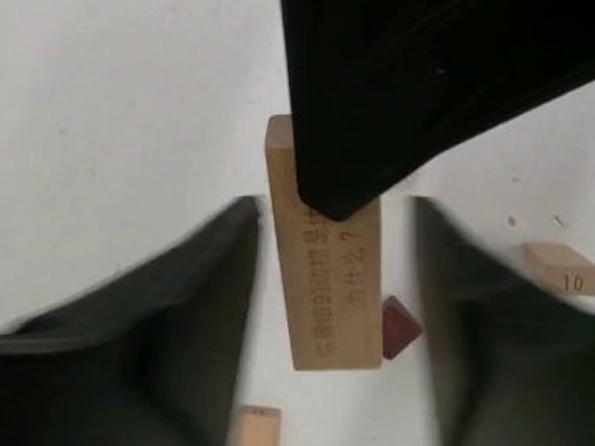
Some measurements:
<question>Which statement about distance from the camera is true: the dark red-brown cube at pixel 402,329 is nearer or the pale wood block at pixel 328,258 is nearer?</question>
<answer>the pale wood block is nearer</answer>
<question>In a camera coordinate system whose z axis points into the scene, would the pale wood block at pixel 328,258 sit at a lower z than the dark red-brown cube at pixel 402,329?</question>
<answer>yes</answer>
